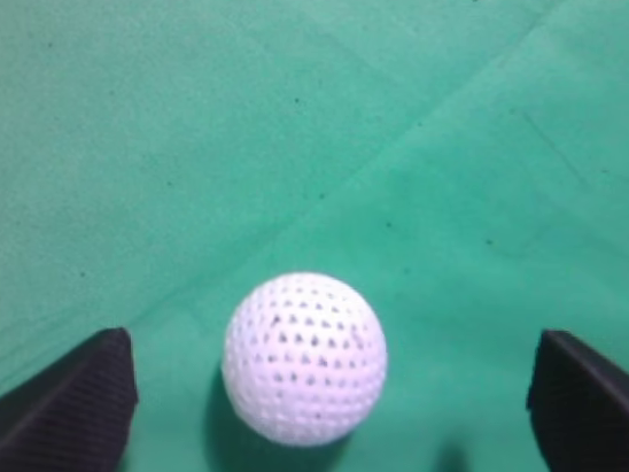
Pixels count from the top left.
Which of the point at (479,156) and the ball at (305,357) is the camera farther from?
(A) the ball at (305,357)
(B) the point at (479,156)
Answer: B
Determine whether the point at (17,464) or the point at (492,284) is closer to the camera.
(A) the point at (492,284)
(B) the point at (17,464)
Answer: B
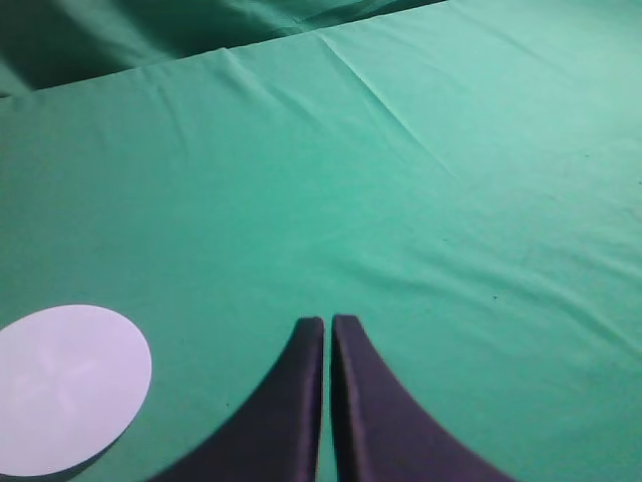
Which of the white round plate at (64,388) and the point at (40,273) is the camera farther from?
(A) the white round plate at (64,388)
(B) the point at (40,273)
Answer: B
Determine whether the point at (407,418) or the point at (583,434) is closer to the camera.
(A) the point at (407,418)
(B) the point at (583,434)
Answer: A
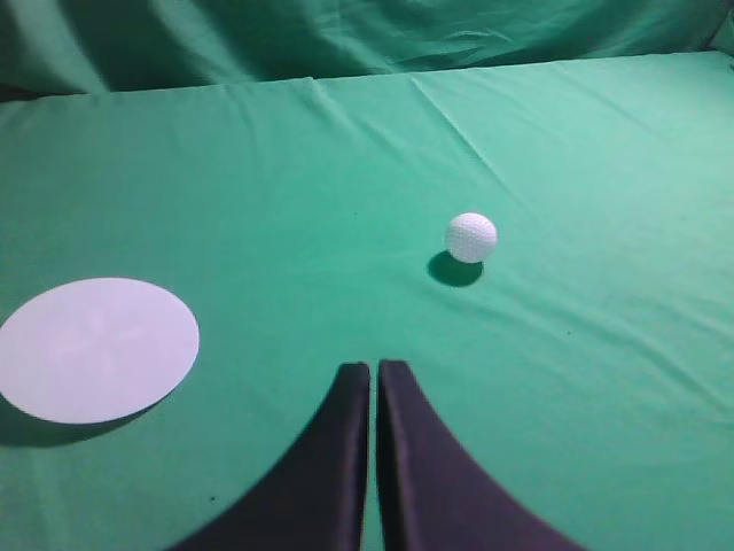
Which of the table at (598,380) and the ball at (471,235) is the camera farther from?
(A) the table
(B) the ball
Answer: B
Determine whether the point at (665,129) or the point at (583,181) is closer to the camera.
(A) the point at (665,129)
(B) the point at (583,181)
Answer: B
